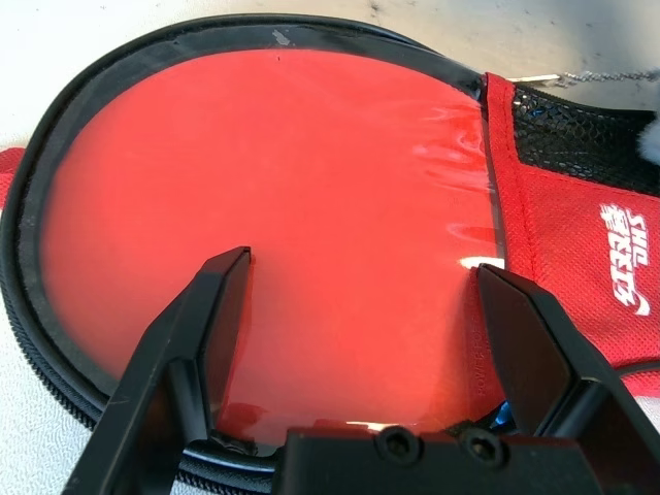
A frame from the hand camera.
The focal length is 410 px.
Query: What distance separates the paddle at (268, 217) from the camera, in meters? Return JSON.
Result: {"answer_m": 0.133}
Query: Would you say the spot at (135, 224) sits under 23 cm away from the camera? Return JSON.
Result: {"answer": true}
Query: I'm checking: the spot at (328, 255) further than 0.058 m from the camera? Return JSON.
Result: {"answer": true}
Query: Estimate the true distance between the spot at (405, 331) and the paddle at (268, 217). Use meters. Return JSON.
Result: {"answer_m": 0.057}
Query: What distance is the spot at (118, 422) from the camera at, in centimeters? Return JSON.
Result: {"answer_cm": 6.3}
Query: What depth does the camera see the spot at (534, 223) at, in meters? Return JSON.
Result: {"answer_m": 0.150}
